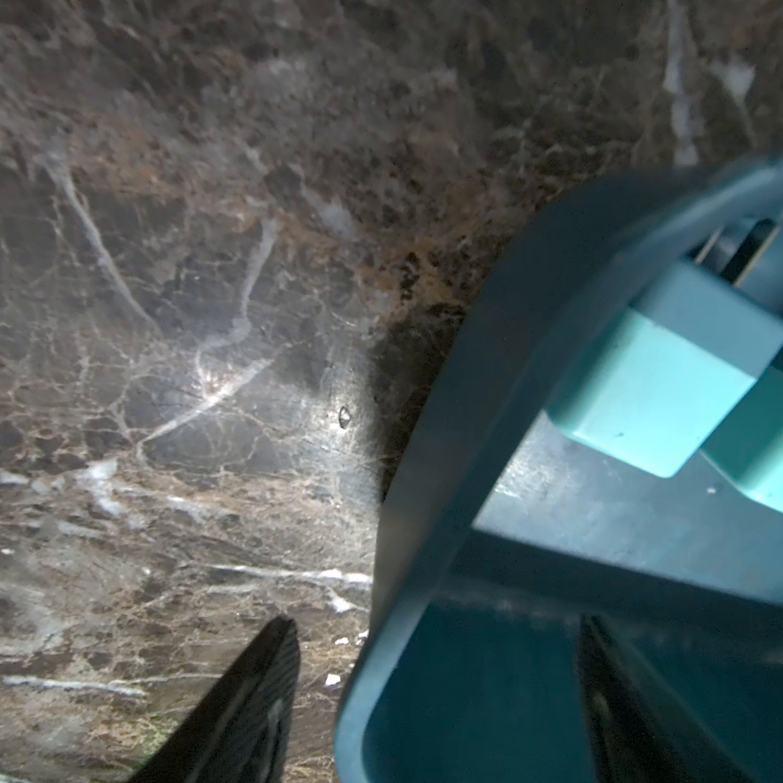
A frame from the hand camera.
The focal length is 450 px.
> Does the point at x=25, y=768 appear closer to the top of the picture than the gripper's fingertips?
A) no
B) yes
A) no
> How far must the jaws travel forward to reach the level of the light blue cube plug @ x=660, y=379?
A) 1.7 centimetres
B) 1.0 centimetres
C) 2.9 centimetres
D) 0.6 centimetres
C) 2.9 centimetres
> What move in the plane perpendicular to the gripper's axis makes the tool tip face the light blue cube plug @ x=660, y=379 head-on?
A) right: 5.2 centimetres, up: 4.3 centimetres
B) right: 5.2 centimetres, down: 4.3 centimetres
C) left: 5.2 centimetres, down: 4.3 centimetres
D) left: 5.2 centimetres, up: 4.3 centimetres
A) right: 5.2 centimetres, up: 4.3 centimetres
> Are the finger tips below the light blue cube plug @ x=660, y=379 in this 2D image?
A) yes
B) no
A) yes
